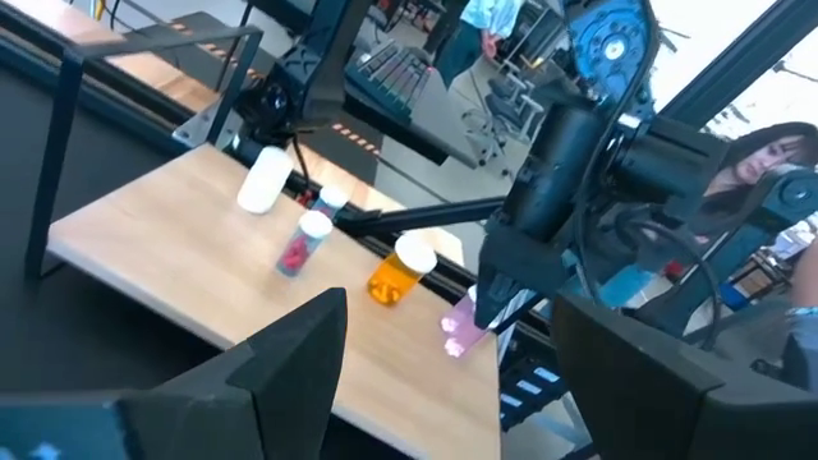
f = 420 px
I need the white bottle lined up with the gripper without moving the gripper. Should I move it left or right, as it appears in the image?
Right.
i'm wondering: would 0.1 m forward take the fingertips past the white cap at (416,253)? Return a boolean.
False
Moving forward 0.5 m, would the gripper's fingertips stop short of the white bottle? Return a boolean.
False
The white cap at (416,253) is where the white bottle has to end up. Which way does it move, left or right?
Right.
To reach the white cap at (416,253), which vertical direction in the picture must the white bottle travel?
Down.
